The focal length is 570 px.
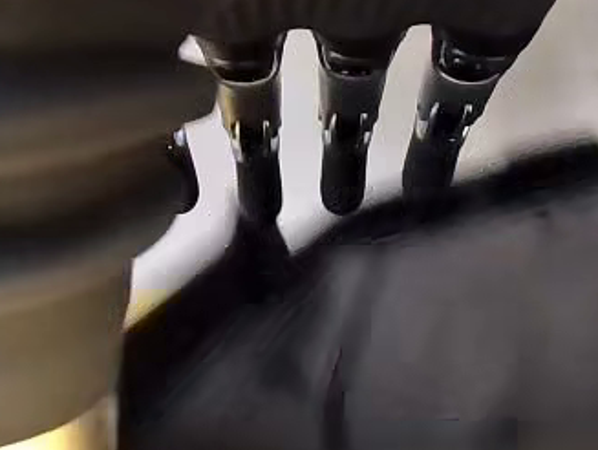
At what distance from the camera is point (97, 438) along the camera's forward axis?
7.8 cm

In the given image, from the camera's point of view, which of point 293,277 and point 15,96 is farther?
point 293,277

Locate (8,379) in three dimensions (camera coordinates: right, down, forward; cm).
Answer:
(-3.2, 1.7, 6.4)

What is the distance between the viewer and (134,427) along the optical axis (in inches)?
6.72

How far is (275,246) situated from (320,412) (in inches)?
3.18

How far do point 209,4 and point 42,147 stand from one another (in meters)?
0.023

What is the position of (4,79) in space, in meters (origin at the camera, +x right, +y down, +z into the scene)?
(-0.024, -0.012, 0.051)

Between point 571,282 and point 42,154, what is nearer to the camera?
point 42,154

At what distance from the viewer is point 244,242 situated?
8.51 inches

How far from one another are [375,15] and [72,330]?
57mm

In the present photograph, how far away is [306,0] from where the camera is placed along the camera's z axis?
7.8 centimetres

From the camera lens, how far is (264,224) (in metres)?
0.211

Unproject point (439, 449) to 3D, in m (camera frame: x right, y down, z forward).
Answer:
(0.036, 0.058, 0.142)

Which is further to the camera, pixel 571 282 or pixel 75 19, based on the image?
pixel 571 282

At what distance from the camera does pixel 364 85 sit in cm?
14.4

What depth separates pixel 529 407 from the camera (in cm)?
14.8

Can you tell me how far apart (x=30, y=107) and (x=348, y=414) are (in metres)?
0.133

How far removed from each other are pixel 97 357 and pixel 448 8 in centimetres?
6.7

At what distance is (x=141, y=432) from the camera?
168 millimetres

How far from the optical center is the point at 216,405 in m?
0.174

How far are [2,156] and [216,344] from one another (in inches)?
6.22
